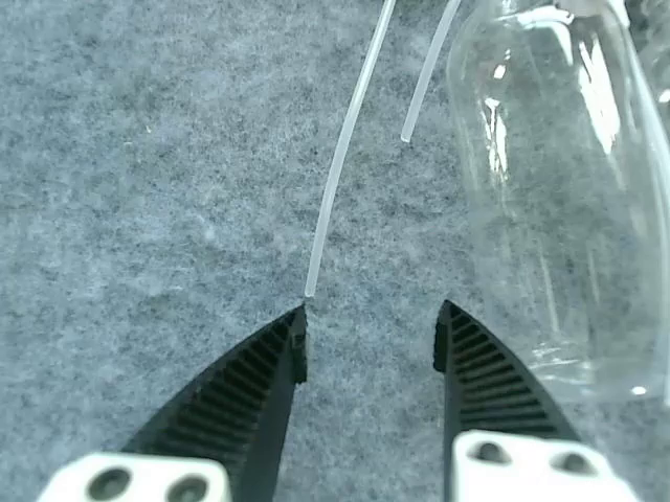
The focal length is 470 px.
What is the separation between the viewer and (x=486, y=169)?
136 mm

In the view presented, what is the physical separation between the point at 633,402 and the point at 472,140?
8.4 cm

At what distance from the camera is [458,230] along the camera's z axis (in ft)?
0.443

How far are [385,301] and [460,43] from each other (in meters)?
0.079

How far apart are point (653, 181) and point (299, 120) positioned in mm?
102

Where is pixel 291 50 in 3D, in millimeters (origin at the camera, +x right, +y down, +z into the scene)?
(-13, -60, 143)

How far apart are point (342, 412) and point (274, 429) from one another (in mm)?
39

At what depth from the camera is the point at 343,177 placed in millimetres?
139

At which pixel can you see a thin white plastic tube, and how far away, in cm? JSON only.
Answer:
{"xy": [339, 157], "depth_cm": 13.9}

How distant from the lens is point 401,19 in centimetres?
14.2

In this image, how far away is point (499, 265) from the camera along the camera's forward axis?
0.133 m

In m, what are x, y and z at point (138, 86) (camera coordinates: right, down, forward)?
(-0.061, -0.050, 0.146)

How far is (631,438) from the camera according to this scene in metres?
0.127

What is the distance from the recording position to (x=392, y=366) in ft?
0.438

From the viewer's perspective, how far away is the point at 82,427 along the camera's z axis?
13.8cm
